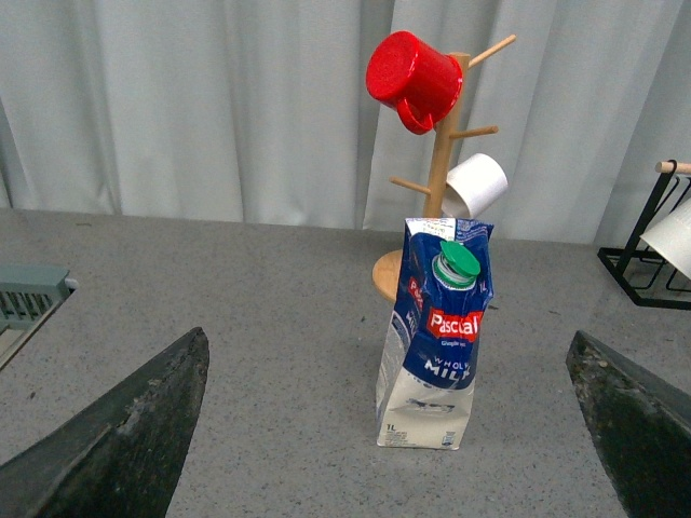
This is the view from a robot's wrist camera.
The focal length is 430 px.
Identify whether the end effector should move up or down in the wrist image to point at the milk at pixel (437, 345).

Down

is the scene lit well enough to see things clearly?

yes, the light is even and fairly soft, and the objects in the middle are easy to make out.

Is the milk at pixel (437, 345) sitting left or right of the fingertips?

Right

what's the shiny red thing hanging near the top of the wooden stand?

a red mug

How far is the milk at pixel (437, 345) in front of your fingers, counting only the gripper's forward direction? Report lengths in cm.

14.6 centimetres

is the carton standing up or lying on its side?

standing upright

